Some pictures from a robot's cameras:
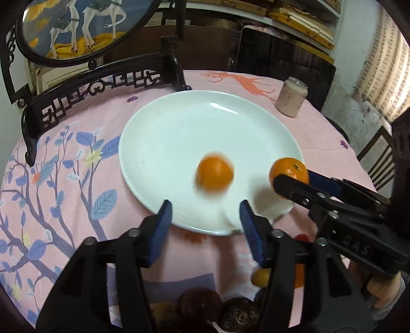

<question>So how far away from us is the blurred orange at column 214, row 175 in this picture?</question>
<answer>0.162 meters</answer>
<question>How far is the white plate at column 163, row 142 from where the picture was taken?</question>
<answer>0.221 meters</answer>
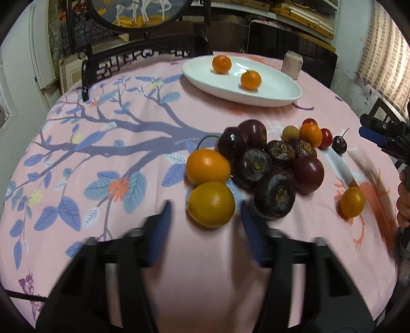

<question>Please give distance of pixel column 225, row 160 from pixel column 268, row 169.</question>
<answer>0.045 meters</answer>
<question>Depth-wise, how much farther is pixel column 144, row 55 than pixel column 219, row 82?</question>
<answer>0.048 meters</answer>
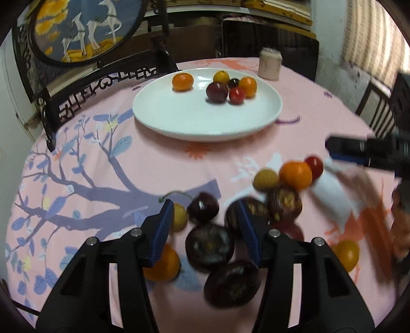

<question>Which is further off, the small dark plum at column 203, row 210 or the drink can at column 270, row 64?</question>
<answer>The drink can</answer>
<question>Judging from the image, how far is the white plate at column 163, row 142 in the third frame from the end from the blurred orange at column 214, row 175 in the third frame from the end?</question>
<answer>0.099 meters</answer>
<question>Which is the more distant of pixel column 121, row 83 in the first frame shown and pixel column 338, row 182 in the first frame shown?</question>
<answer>Pixel column 121, row 83 in the first frame shown</answer>
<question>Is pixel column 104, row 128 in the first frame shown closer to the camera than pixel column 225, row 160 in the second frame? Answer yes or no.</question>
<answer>No</answer>
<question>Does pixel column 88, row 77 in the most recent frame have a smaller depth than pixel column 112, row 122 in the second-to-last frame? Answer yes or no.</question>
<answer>No</answer>
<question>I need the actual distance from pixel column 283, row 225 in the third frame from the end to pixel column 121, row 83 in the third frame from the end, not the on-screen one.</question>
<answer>0.389 meters</answer>
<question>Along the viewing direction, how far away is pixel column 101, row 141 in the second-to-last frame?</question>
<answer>0.181 meters</answer>
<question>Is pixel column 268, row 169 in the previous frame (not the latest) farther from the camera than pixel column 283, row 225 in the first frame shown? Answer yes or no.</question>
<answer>No</answer>
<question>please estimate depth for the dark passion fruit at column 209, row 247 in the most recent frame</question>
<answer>0.107 meters</answer>
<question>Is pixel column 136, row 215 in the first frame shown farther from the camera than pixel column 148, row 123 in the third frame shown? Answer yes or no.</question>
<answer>No</answer>
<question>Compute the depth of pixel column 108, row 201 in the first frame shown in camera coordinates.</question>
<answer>0.156 meters</answer>
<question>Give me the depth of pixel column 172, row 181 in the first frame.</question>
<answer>0.184 meters</answer>
